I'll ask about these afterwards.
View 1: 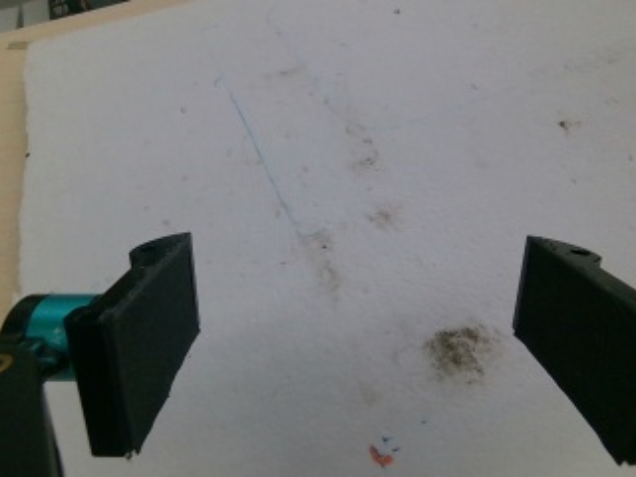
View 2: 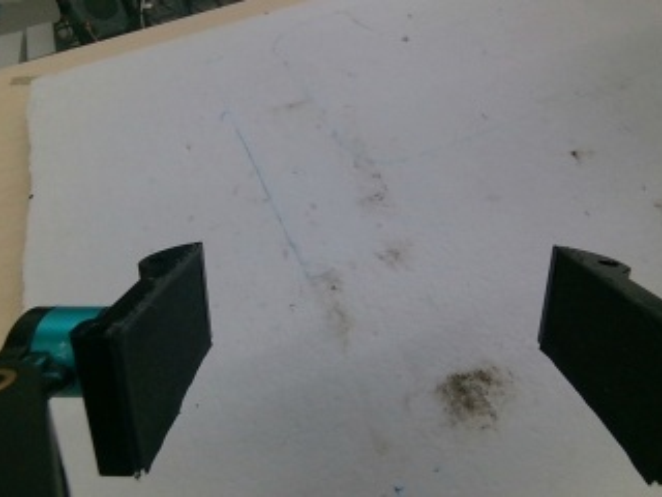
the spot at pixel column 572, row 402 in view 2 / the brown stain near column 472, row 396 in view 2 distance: 3.9 cm
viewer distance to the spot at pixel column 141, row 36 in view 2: 39.1 cm
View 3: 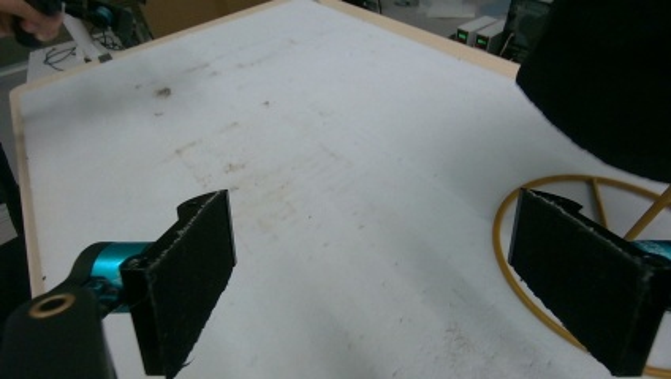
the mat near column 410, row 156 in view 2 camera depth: 26.5 cm
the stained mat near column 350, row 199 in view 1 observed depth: 22.7 cm
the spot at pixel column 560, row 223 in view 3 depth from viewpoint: 8.1 cm
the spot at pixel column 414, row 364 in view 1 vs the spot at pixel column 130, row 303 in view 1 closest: the spot at pixel column 130, row 303 in view 1
